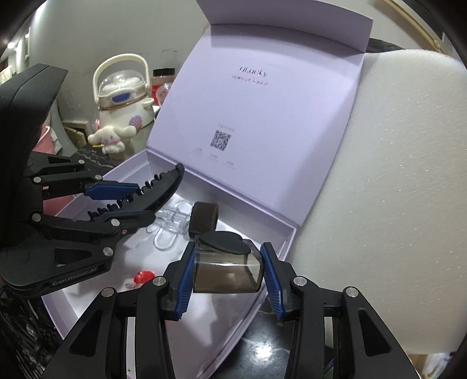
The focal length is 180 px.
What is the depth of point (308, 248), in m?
0.146
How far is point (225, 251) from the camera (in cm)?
9.7
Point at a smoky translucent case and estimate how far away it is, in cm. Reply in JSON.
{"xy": [226, 270], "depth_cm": 9.6}
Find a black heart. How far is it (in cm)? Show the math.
Position in the image: (224, 240)
Edge pixels: (202, 235), (248, 247)
Size in pixels = sqrt((248 - 202)^2 + (247 - 235)^2) = 48 px
True size: about 2.8 cm
Depth = focal length * true size / size in pixels = 180 * 2.8 / 48 = 10.5 cm
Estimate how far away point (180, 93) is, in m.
0.201
